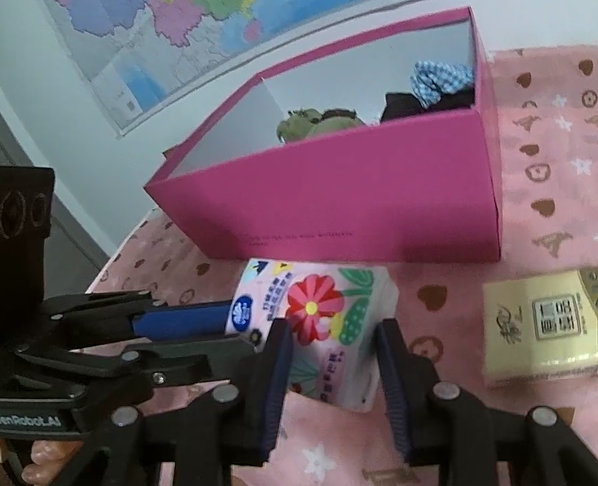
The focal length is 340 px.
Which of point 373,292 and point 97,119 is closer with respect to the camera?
point 373,292

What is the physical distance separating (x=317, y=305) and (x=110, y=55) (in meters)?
0.71

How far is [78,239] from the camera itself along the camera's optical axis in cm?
127.4

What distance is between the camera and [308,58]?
1.226 ft

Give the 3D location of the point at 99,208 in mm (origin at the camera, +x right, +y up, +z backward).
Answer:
(-793, 137, -1161)

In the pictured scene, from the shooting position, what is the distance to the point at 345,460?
5.68 inches

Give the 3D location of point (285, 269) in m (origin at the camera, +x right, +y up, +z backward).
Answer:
(-0.006, -0.012, -0.145)

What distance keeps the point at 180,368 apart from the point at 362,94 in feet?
1.23

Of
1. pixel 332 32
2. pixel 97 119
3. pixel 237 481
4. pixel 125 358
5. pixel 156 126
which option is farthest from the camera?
pixel 97 119

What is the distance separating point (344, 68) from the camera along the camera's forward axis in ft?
1.20

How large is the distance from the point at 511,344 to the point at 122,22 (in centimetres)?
71.7

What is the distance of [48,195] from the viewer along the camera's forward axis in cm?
15.4

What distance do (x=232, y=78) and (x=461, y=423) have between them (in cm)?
53.8

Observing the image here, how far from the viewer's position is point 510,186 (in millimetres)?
218

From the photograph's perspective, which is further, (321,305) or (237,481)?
(237,481)

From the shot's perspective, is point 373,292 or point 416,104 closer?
point 373,292

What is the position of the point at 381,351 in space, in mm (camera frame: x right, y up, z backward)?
(26, -36, -104)

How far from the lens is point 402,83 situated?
349 millimetres

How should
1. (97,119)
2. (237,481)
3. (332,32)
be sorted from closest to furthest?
(237,481)
(332,32)
(97,119)

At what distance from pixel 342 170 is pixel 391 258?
0.258ft

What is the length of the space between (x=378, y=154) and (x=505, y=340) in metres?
0.11

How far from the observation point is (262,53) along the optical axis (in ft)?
1.40

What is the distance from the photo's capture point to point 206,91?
522mm
